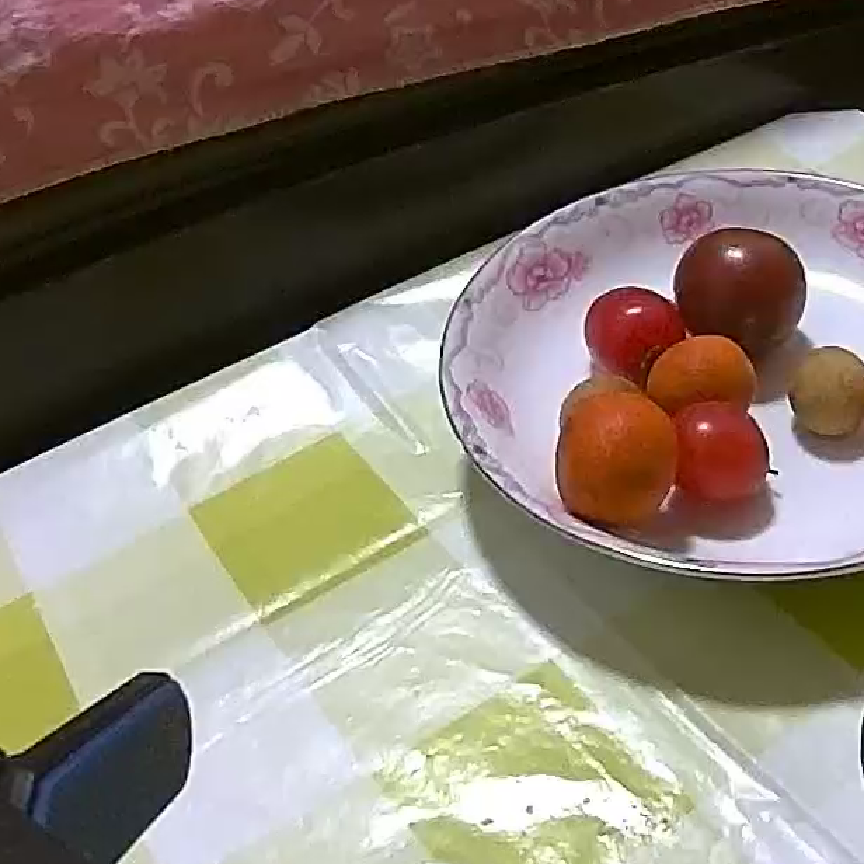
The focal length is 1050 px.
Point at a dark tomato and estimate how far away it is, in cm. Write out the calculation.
Pixel: (738, 285)
Edge pixels: (677, 266), (803, 309)
Size in pixels = √((803 - 677)² + (309 - 266)²) = 133 px
True size ≈ 4.0 cm
Distance from the camera = focal length · true size / size in pixels = 1050 · 4.0 / 133 = 31.6 cm
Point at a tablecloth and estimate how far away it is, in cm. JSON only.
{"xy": [518, 776], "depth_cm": 23.6}
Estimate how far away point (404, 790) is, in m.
0.235
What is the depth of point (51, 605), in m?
0.283
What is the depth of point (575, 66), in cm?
39.1
